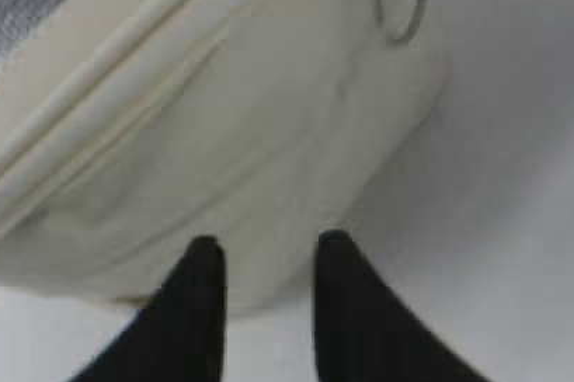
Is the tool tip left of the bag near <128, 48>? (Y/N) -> N
